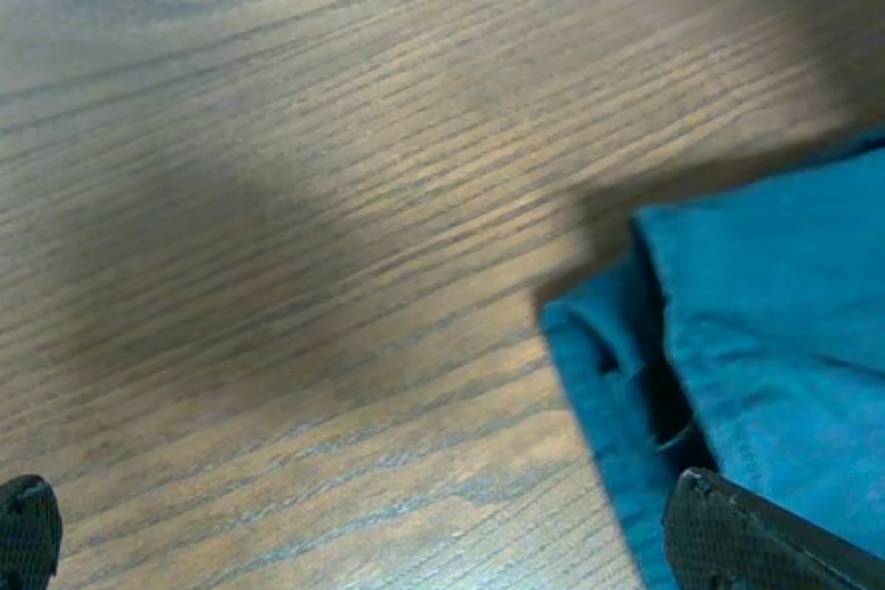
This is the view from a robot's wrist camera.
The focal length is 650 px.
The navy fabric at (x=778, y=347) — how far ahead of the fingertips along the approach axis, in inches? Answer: It's 4.8 in.
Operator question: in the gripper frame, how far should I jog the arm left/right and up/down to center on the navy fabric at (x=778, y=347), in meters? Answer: Move the gripper 0.146 m right and 0.049 m down.
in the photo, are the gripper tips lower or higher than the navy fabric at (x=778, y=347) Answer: In the photo, the gripper tips appear lower than the navy fabric at (x=778, y=347).
